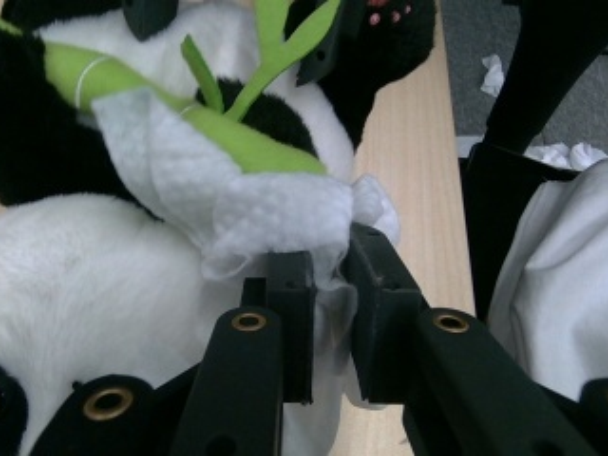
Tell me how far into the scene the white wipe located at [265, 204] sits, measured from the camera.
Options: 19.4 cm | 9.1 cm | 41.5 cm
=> 9.1 cm
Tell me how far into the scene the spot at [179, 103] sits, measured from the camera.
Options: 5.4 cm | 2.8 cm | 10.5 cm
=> 10.5 cm
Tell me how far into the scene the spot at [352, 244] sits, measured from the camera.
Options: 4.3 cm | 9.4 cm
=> 9.4 cm
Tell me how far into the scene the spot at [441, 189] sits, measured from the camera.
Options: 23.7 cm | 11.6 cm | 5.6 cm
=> 23.7 cm
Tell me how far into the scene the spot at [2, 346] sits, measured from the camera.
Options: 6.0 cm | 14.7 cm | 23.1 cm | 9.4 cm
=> 9.4 cm
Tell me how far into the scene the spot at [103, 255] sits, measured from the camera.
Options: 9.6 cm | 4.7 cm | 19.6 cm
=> 9.6 cm
